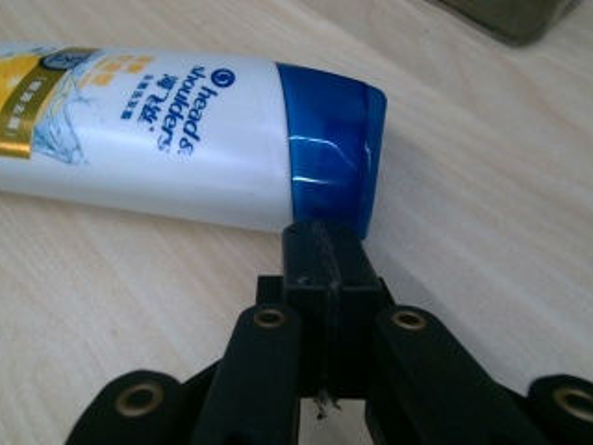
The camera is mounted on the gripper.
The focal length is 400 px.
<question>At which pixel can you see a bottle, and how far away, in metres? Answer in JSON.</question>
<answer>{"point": [113, 130], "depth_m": 0.112}</answer>
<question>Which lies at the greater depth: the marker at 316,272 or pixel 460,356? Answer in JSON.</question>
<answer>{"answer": null}</answer>
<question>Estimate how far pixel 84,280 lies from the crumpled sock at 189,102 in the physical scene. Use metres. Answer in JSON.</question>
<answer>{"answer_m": null}</answer>
